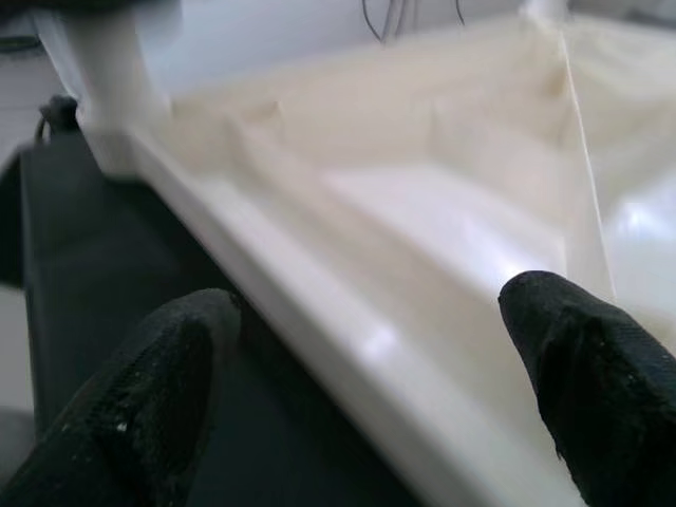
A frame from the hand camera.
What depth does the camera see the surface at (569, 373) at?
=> 7.4 cm
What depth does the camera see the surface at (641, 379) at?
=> 6.2 cm
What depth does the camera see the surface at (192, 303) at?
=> 8.7 cm
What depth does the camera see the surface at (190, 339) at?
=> 7.8 cm
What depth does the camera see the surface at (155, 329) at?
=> 7.5 cm
